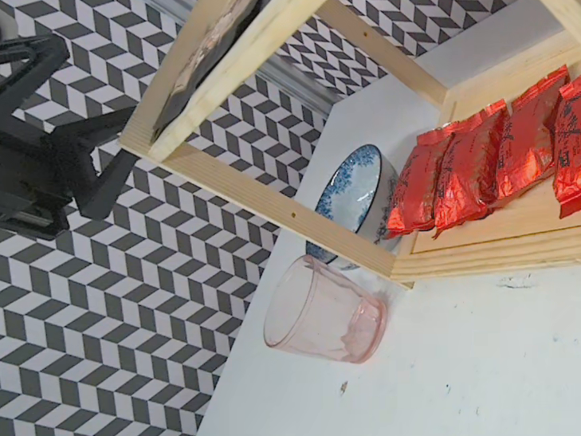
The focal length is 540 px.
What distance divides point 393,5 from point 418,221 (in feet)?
1.067

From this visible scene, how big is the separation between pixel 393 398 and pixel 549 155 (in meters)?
0.198

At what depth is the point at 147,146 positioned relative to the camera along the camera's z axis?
0.338m

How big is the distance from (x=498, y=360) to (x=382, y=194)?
21.0cm

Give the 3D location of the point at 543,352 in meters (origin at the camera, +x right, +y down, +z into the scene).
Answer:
(0.143, 0.073, 0.282)

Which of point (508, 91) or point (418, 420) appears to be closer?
point (418, 420)

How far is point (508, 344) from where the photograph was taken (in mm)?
309

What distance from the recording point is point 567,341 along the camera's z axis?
27.0 cm

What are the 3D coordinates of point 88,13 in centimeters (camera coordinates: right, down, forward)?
(-25.2, -25.5, 81.3)

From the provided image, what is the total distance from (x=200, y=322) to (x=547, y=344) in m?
0.619

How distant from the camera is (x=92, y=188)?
0.392 m

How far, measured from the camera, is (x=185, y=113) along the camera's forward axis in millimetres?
282

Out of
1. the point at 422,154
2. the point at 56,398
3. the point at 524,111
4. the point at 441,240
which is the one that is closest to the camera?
the point at 524,111

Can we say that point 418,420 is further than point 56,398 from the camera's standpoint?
No

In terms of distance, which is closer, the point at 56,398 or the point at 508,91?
the point at 508,91

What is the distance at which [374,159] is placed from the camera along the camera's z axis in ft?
1.625

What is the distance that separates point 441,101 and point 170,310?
19.83 inches

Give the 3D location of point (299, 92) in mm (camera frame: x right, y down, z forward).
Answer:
(22, -186, 879)

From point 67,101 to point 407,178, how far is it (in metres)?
0.532

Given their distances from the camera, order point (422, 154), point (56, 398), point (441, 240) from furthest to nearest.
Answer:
point (56, 398), point (422, 154), point (441, 240)

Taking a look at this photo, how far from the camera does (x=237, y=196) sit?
0.385m

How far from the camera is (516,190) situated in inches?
12.28

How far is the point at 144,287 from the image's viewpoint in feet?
2.680
